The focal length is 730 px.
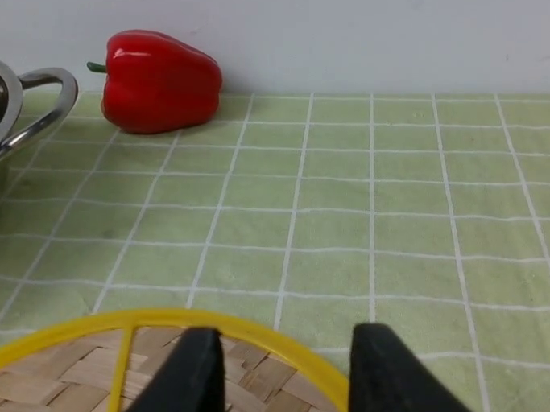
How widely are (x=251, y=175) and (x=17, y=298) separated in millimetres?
176

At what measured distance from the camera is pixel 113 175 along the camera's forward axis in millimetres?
508

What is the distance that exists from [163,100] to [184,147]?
38 mm

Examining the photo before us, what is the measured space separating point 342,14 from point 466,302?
27.4cm

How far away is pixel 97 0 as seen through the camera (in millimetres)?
576

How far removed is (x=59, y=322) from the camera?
1.242 feet

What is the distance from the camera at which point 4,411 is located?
307 millimetres

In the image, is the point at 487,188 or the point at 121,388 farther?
the point at 487,188

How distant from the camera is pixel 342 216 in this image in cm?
45.0

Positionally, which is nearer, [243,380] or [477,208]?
[243,380]

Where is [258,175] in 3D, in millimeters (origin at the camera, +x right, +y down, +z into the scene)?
(-12, -21, 499)

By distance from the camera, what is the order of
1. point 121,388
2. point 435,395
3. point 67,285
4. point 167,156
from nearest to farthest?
point 435,395
point 121,388
point 67,285
point 167,156

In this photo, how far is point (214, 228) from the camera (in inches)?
17.57

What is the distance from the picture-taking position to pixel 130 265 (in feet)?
1.37

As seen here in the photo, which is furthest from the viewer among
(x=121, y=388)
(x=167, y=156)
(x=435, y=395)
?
(x=167, y=156)

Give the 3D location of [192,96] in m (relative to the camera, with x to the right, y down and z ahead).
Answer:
(-0.063, -0.083, 0.553)

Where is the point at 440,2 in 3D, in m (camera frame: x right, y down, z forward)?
(0.124, -0.153, 0.548)

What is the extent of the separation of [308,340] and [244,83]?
0.996 ft

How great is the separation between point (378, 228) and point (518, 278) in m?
0.09

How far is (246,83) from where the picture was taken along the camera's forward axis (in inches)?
23.92

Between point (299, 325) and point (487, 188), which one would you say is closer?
point (299, 325)

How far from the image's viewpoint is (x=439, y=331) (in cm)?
36.2

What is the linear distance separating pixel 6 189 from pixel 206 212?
147mm
